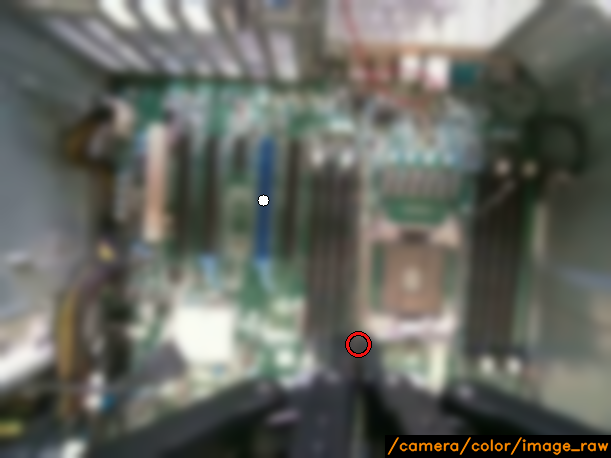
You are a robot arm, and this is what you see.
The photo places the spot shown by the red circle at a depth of 14 centimetres.
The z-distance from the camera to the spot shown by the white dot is 31 centimetres.
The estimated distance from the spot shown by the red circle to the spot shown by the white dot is 19 centimetres.
